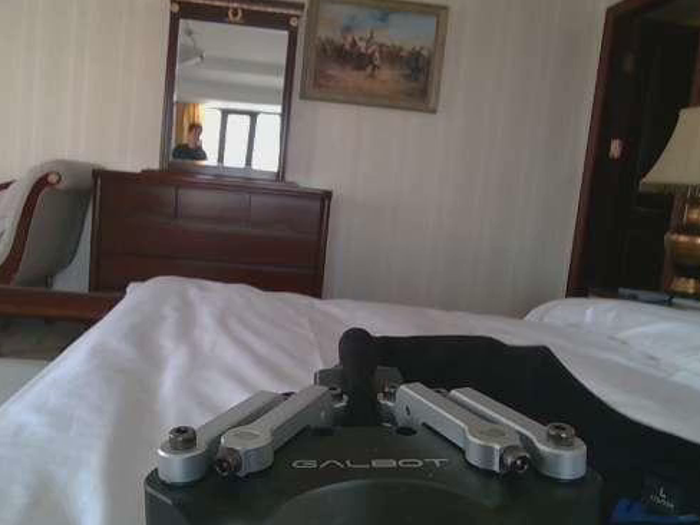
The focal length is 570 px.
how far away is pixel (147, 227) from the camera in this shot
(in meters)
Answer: 2.733 meters
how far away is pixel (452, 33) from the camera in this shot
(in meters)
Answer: 3.295 meters
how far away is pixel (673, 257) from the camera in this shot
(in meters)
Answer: 2.260 meters
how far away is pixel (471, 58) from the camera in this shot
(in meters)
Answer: 3.329 meters
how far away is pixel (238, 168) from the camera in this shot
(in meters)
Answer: 3.193 meters
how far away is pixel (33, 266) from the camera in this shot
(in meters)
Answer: 2.551 meters
